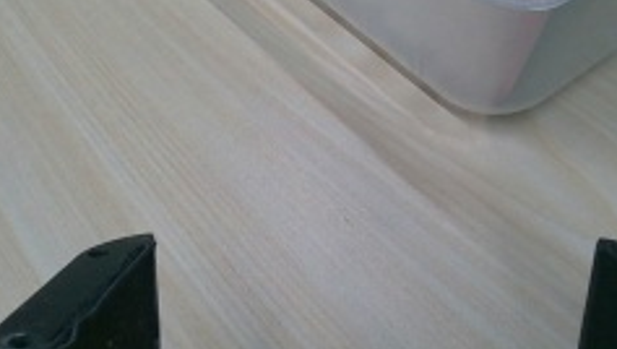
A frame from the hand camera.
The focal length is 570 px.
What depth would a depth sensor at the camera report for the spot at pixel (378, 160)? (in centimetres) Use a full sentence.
The z-distance from the camera to the spot at pixel (378, 160) is 17.6 cm.
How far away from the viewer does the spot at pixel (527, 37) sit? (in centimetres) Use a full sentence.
Measured from the camera, the spot at pixel (527, 37) is 14.3 cm away.
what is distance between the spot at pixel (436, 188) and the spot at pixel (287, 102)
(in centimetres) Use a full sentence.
The straight-line distance between the spot at pixel (436, 188) and the spot at pixel (287, 102) is 5.8 cm.
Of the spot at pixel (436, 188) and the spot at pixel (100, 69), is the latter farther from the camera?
yes
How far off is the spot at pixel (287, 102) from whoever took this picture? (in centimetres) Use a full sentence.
The depth of the spot at pixel (287, 102) is 19.3 cm.
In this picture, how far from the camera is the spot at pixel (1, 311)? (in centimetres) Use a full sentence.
The z-distance from the camera to the spot at pixel (1, 311) is 15.2 cm.
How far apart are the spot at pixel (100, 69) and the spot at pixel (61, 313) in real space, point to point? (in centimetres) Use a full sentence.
Measured point to point, the spot at pixel (100, 69) and the spot at pixel (61, 313) are 15.5 cm apart.
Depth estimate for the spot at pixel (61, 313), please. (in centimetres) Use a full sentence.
Looking through the camera, the spot at pixel (61, 313) is about 6.9 cm away.
